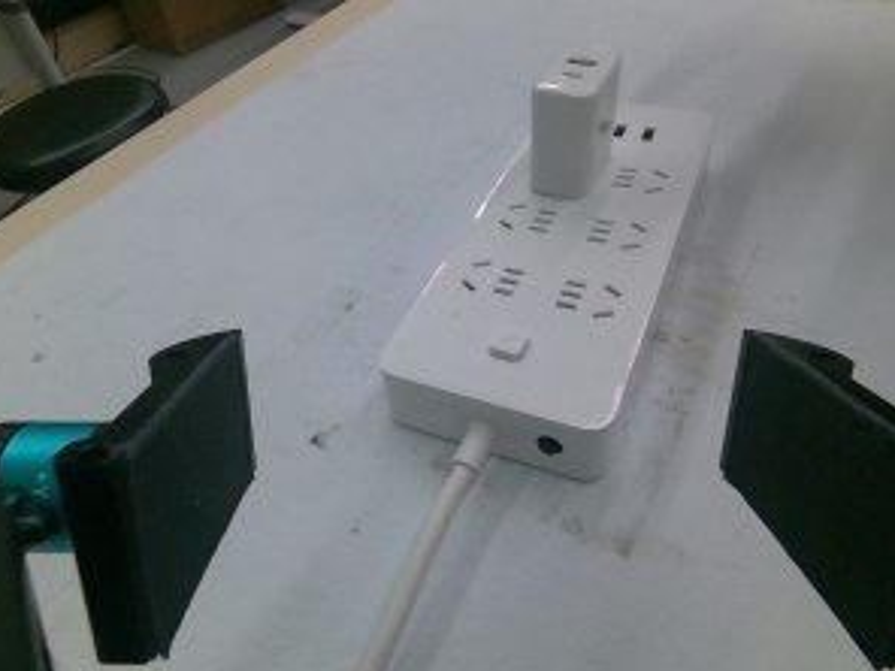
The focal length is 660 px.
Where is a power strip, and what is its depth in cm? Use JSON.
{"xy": [515, 346], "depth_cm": 23.5}
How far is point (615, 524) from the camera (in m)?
0.216
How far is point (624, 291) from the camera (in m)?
0.251
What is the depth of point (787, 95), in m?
0.397
